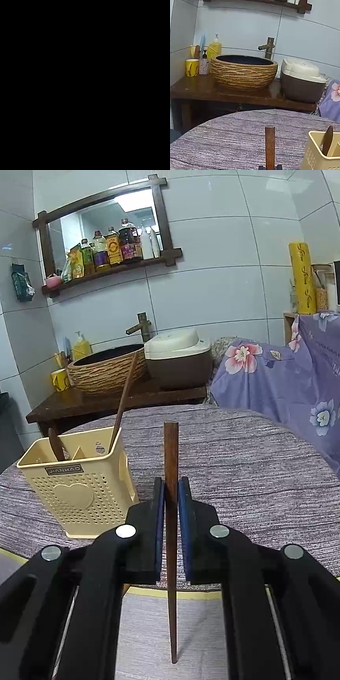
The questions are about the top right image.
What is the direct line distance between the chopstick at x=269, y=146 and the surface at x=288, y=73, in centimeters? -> Roughly 75 cm.
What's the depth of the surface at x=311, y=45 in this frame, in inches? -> Estimated at 49 in.
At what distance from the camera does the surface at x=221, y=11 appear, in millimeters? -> 1161 mm.
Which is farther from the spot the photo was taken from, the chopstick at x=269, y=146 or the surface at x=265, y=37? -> The farther one is the surface at x=265, y=37.
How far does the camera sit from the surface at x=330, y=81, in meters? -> 1.00 m.
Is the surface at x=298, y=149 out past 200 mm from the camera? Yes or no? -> Yes.
